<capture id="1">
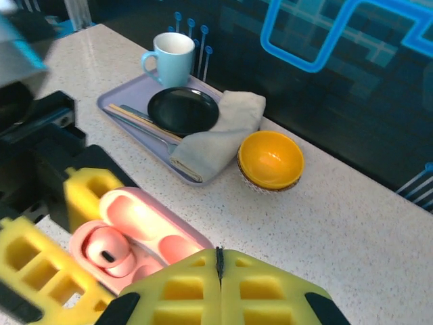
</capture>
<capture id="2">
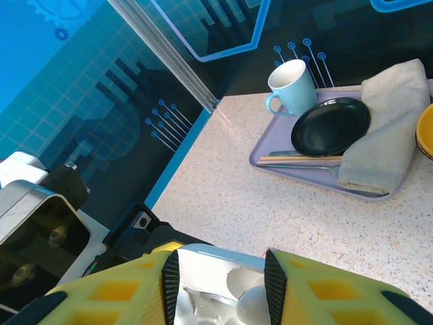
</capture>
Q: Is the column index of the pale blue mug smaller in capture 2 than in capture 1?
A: no
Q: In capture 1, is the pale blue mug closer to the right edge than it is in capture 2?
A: no
